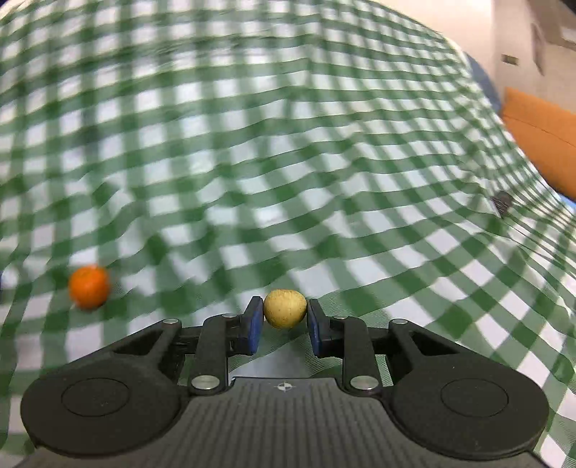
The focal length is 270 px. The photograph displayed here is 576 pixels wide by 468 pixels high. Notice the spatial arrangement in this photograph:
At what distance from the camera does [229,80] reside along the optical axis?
1.149 ft

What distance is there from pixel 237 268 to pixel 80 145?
29.4 cm

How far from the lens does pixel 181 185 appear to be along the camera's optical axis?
1.030ft

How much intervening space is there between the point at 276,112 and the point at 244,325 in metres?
0.350

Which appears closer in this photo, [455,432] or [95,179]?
[455,432]

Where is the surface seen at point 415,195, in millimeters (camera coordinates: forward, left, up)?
(341, -181, 63)

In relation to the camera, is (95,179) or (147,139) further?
(147,139)

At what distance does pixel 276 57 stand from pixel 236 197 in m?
0.267

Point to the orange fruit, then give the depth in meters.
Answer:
(88,286), 0.167 meters

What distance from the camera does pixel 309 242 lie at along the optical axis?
0.251m

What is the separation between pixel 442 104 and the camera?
0.474 metres

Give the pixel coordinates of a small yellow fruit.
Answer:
(284, 308)

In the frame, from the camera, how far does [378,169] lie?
352 mm

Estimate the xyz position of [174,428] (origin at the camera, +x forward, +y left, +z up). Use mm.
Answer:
(39, 22, -36)

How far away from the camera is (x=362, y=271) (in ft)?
0.739

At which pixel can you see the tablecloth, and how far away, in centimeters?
(288, 144), 36.6 centimeters

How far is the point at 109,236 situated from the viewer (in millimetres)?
242

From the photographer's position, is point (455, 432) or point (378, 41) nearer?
point (455, 432)

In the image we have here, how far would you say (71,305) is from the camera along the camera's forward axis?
0.171 metres

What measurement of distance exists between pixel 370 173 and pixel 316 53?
26.3 centimetres
